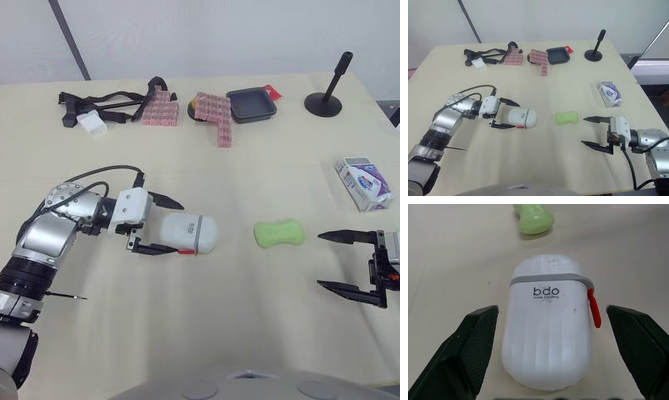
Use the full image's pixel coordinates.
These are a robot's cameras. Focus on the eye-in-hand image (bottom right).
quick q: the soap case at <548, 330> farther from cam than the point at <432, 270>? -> No
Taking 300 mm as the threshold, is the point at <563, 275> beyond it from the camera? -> No
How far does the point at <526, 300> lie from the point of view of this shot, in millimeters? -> The camera is 133 mm from the point at <526, 300>.
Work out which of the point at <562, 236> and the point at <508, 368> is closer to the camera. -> The nearer one is the point at <508, 368>.
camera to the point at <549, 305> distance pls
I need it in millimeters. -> Looks like 126 mm.
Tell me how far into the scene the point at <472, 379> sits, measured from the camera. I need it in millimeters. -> The camera is 65 mm from the point at <472, 379>.
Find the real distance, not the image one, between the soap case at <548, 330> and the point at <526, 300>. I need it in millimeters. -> I get 33 mm.
